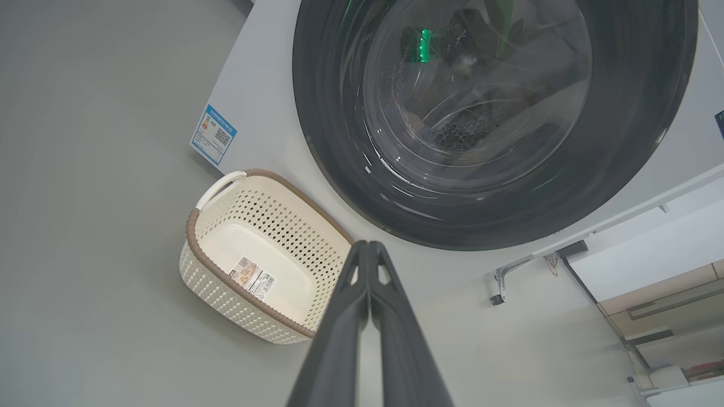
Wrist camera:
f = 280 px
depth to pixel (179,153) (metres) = 0.55
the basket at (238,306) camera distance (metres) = 0.36
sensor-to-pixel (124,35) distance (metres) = 0.60
